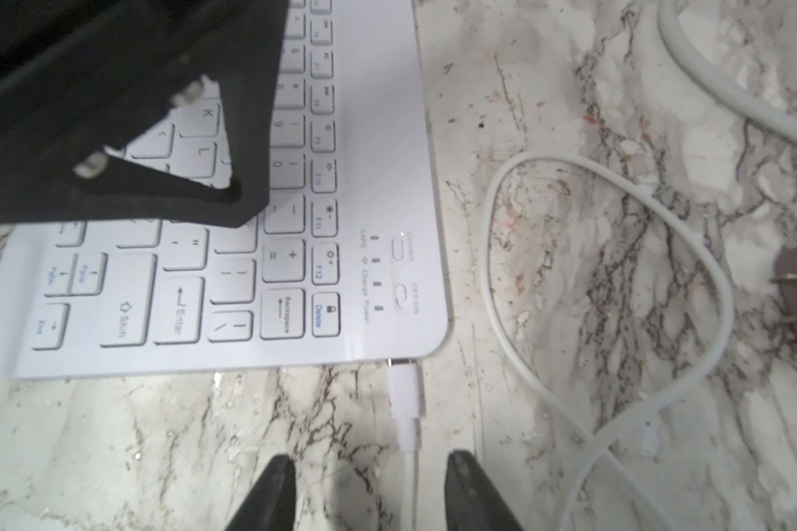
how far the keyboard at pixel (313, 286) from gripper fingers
Around 6.0 cm

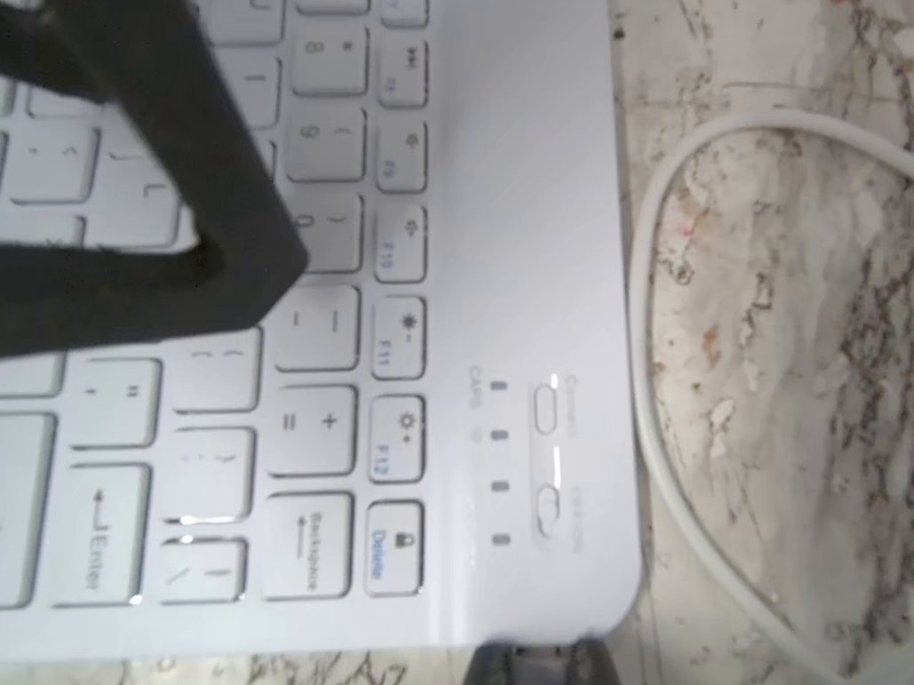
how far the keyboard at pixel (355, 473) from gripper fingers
Around 4.3 cm

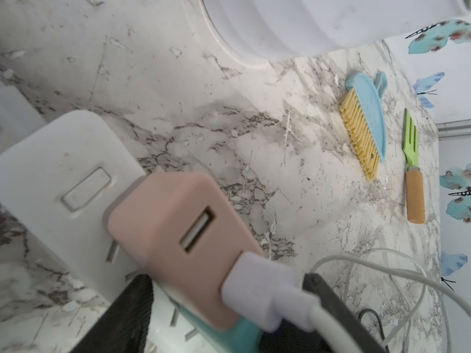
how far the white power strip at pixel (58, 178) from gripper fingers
Around 6.9 cm

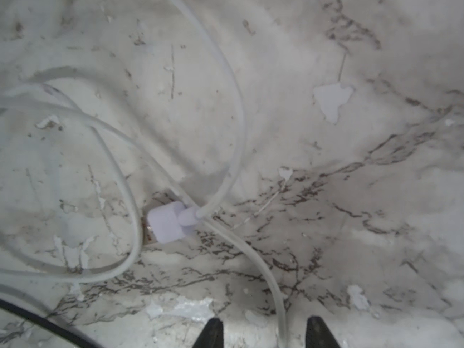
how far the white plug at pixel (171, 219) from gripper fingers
Around 5.7 cm

